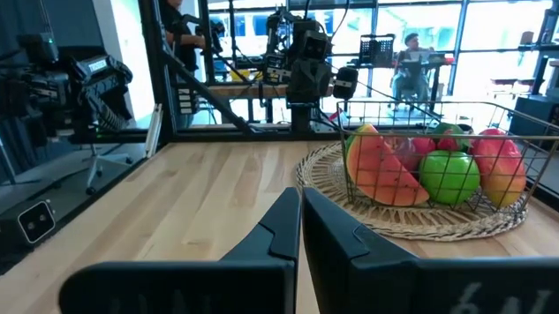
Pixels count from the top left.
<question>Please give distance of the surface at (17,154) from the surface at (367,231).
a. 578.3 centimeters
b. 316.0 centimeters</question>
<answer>b</answer>
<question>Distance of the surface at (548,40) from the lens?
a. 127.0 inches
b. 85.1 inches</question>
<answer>a</answer>
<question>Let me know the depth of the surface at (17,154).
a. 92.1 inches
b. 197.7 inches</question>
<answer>a</answer>
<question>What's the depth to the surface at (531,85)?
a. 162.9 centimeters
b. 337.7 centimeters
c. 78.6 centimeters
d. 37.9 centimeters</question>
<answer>b</answer>
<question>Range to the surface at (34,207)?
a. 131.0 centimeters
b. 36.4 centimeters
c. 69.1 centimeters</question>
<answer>b</answer>
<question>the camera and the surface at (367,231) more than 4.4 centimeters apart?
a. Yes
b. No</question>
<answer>a</answer>
